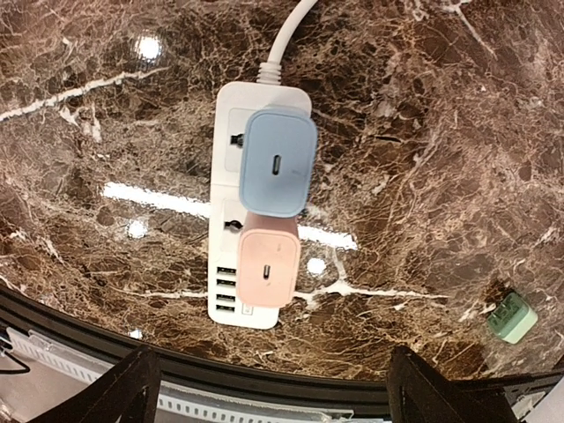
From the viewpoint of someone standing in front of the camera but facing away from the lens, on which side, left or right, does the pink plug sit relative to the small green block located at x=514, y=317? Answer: Left.
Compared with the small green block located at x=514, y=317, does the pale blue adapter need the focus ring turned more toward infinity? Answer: No.
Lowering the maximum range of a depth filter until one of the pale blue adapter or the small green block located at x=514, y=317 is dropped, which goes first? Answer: The small green block.
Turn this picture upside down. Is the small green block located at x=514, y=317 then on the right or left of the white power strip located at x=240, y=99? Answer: Left.
